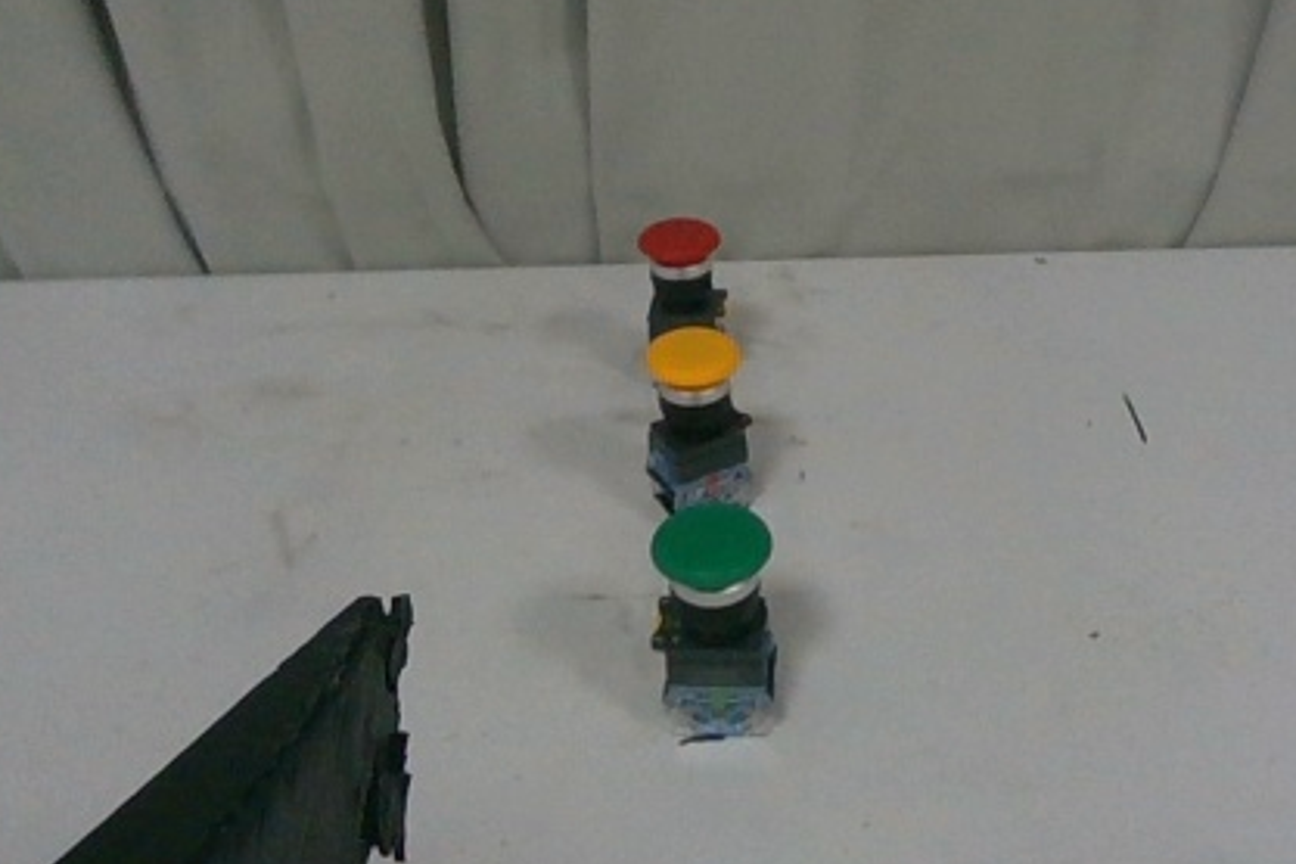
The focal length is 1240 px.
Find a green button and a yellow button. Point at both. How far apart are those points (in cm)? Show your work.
Green button: pixel (710, 545), depth ≈ 38.4 cm
Yellow button: pixel (697, 355), depth ≈ 48.2 cm
Gap across the image ≈ 5.7 cm
Depth gap = 48.2 − 38.4 = 9.8 cm
Straight-line distance = √(gap across the image² + depth gap²) = √(5.7² + 9.8²) = 11.3 cm
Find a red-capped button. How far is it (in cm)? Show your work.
Pixel: (675, 240)
Edges: (638, 243), (719, 243)
Apparent size = 719 − 638 = 81 px
Actual size ≈ 3.7 cm
Depth = focal length × actual size ÷ apparent size = 1240 × 3.7 ÷ 81 = 56.6 cm
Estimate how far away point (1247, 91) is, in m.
0.627
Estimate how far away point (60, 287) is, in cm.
70.1
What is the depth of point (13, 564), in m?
0.503
